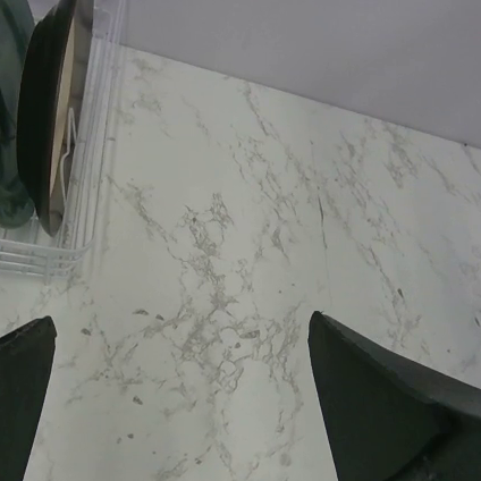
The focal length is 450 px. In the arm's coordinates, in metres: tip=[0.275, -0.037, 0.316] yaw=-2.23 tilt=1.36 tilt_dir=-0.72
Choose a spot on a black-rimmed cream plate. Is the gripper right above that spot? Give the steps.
Black-rimmed cream plate: at (58, 51)
Going straight down, the gripper lands at: (86, 436)
Offset right in the picture ≈ -0.062 m
Offset up in the picture ≈ 0.205 m
Picture right, in the arm's axes = (cos(yaw), sin(yaw)) = (cos(-2.23), sin(-2.23)) = (-0.612, -0.790)
Picture up, in the arm's axes = (-sin(yaw), cos(yaw)) = (0.790, -0.612)
Move = offset right × picture right + offset up × picture up = -0.062 × (-0.612, -0.790) + 0.205 × (0.790, -0.612) = (0.200, -0.076) m
Target = tip + move = (0.275, -0.037) + (0.200, -0.076) = (0.475, -0.113) m
Length of the move = √(0.200² + (-0.076)²) = 0.214 m
Lined up (within 0.02 m)? 0.214 ≥ 0.02, so no
